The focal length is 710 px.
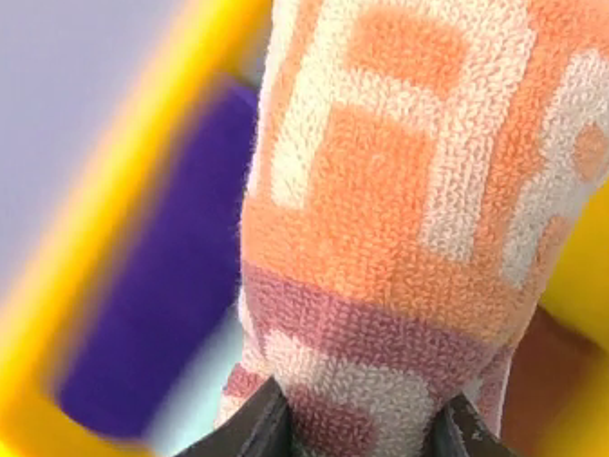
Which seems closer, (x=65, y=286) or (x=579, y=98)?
(x=579, y=98)

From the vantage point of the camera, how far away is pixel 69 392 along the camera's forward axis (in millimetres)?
314

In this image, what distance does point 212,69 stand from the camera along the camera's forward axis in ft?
1.049

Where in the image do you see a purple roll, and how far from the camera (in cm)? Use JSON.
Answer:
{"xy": [168, 288], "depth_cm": 30.9}

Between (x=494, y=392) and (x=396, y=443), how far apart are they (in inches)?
1.36

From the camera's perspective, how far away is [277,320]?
0.403 ft

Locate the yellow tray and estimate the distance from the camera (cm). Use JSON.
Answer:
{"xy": [93, 251], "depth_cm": 32.1}

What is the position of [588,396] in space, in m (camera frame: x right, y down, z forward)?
(0.102, 0.060, 0.240)

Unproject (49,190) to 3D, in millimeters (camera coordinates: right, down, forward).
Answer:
(-107, -15, 319)

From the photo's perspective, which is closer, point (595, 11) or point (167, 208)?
point (595, 11)

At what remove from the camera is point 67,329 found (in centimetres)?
32.1

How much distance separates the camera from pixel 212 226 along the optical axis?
30.5 centimetres

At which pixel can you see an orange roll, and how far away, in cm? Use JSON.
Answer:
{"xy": [436, 139], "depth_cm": 10.9}

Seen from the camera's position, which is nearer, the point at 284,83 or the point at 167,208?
the point at 284,83

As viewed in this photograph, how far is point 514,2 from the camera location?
0.107 m

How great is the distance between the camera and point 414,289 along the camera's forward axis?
110 millimetres

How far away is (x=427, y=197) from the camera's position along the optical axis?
11.0 centimetres

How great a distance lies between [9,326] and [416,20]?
27.7 centimetres

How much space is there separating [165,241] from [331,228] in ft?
0.661

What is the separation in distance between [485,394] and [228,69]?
228 millimetres
